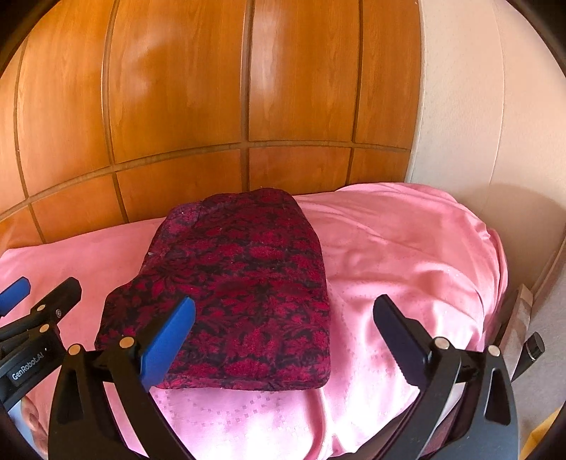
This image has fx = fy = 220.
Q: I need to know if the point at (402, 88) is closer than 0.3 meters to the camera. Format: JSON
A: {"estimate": false}
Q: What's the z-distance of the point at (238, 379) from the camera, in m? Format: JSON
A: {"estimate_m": 0.133}
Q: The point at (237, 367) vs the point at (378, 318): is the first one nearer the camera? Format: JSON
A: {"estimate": false}
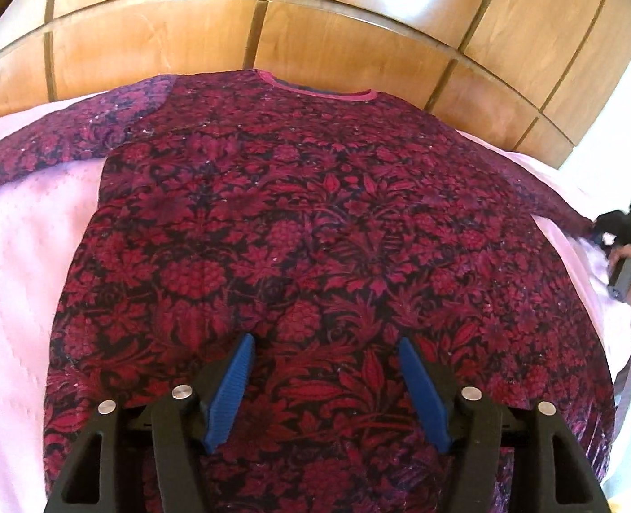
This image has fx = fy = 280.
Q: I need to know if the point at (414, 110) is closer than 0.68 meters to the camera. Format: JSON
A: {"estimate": true}
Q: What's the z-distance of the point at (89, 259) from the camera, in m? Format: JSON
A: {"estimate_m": 0.094}
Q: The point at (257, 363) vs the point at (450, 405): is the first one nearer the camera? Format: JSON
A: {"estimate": false}
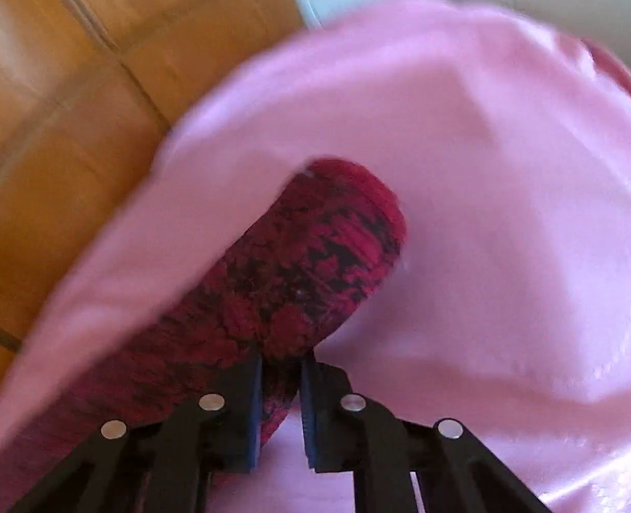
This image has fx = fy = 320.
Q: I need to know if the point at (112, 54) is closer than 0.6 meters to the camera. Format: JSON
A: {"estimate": true}
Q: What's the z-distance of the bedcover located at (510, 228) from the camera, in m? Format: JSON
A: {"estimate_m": 0.146}
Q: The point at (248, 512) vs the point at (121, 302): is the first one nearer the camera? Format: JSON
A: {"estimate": true}
